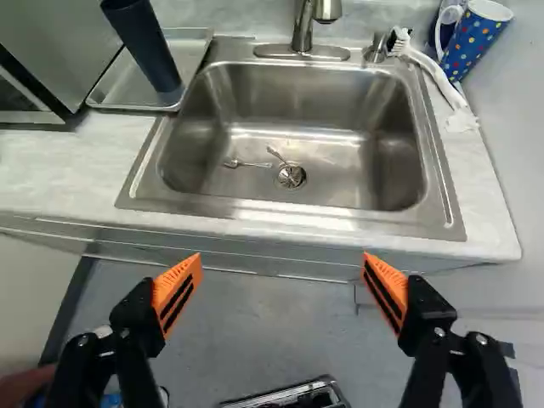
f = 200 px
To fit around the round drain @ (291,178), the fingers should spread 0.083 metres.
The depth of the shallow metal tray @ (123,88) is 0.500 metres.
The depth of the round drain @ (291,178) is 0.591 metres.
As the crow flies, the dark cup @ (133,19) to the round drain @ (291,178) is 0.447 metres.
